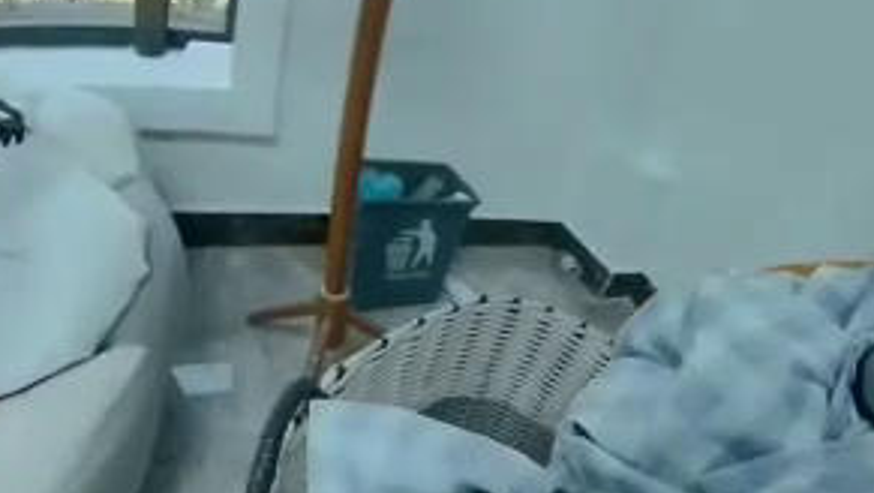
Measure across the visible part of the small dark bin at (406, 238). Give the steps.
Real size ~ 30.3 cm
Opposite edges: (405, 305), (424, 162)
Size in the image = sqrt((424 - 405)**2 + (305 - 162)**2) = 144 px
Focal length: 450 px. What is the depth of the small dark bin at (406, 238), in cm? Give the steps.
Depth = focal length * real size / size in the image = 450 * 30.3 / 144 = 94.7 cm
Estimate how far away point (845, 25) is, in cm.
75.0
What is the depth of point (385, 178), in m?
0.809
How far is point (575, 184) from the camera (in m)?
1.270
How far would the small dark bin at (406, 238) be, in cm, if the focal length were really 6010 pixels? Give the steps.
Depth = focal length * real size / size in the image = 6010 * 30.3 / 144 = 1264.6 cm
